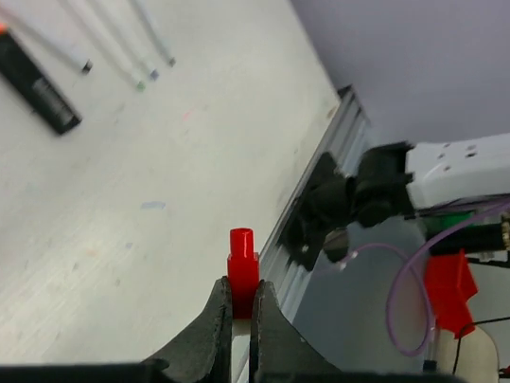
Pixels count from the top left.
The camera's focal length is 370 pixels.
the small red plastic cap near [243, 260] physical width (mm): 11
true length of the small red plastic cap near [243, 260] (mm): 34
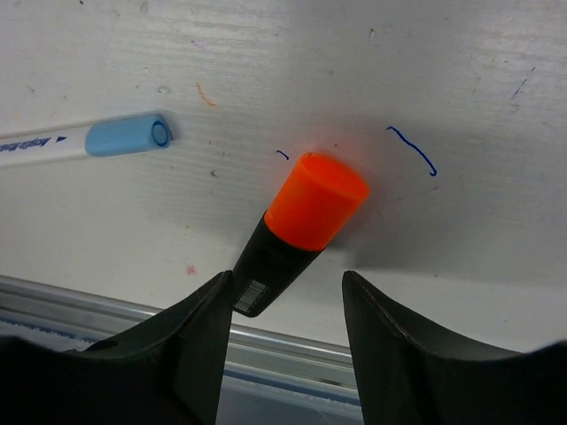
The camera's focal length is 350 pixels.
the blue cap physical width (mm): 12
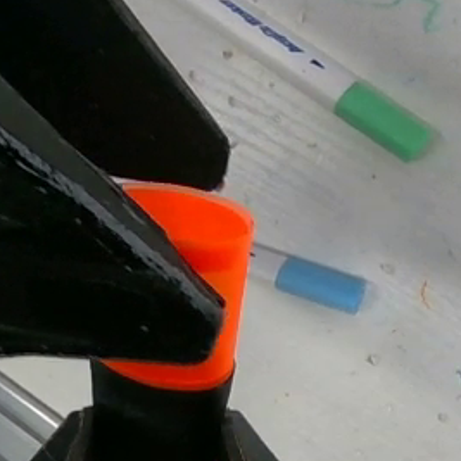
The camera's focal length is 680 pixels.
the small green cap near [363, 106] physical width (mm): 13
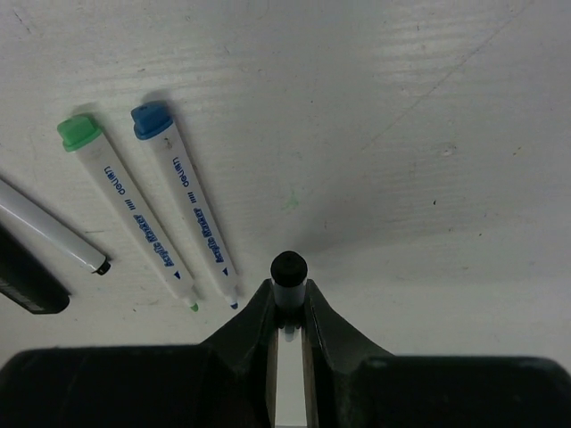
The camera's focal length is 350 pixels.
the green cap near [78, 131] physical width (mm): 11
